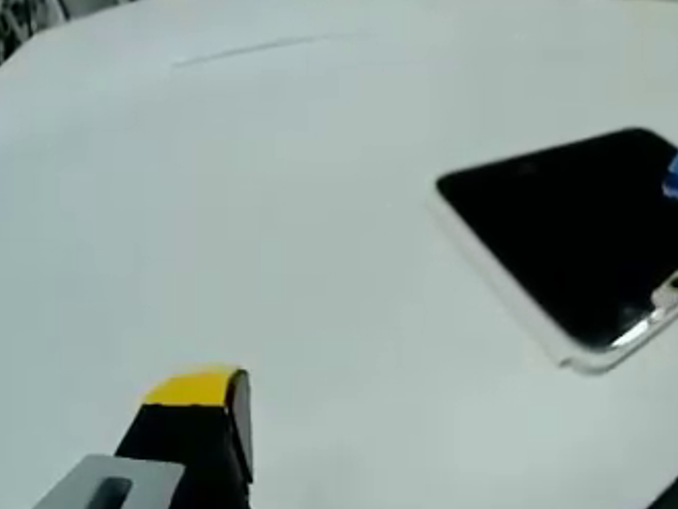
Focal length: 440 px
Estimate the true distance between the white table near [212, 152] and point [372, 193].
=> approx. 5.7 inches
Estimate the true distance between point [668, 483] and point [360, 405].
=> approx. 5.5 inches
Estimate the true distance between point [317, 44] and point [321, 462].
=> approx. 19.7 inches
